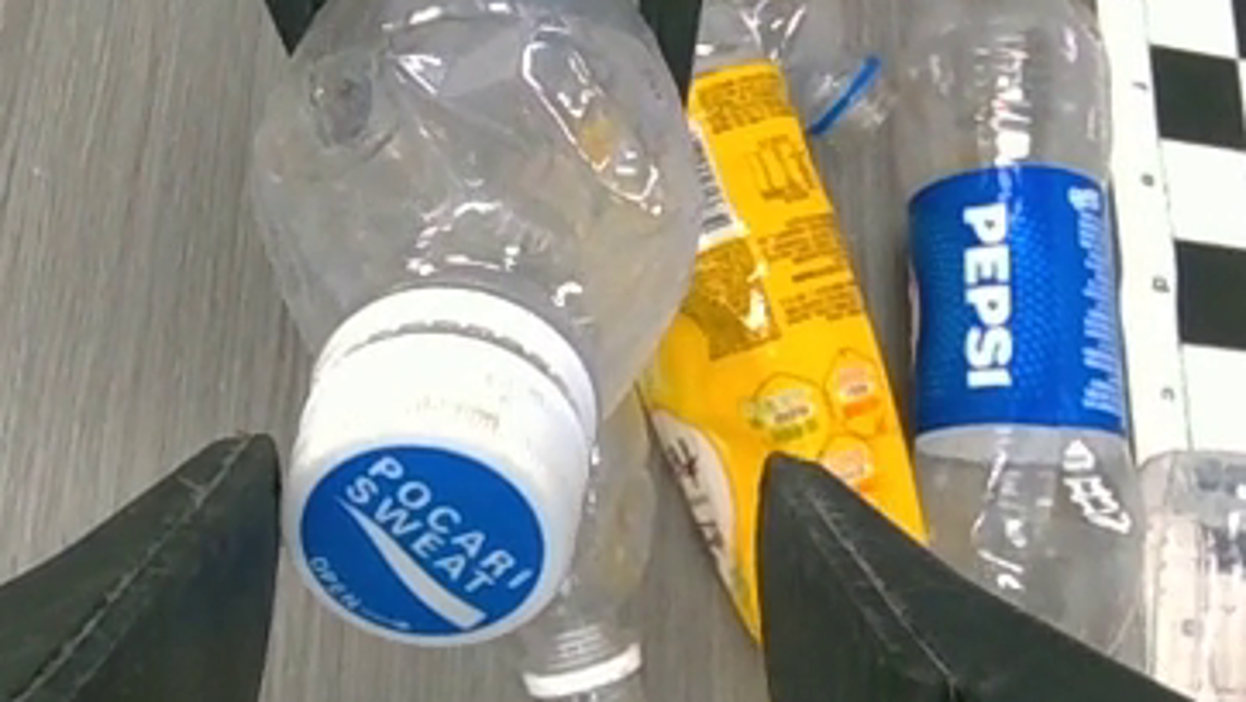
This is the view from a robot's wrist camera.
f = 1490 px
From where the picture was taken, the cap at <452, 400> is about 143 mm away.
The breadth of the cap at <452, 400> is about 29 mm.
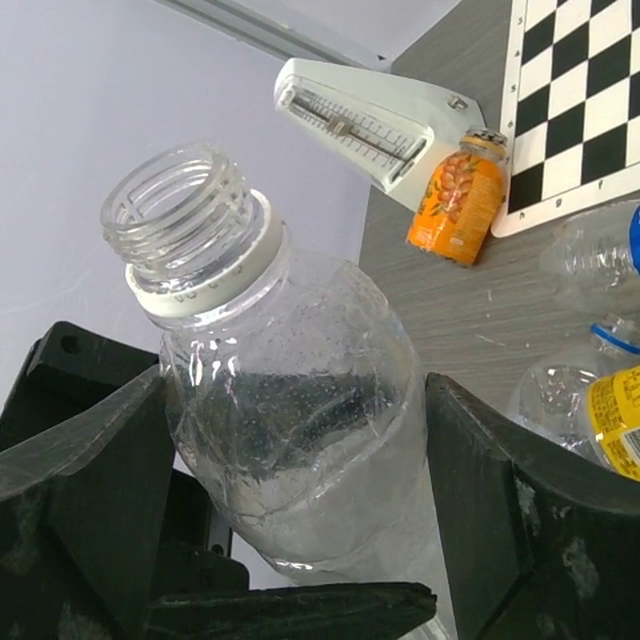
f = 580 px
From where the picture was taken, the bottle at <291, 370> is about 120 mm away.
The breadth of the bottle at <291, 370> is about 60 mm.
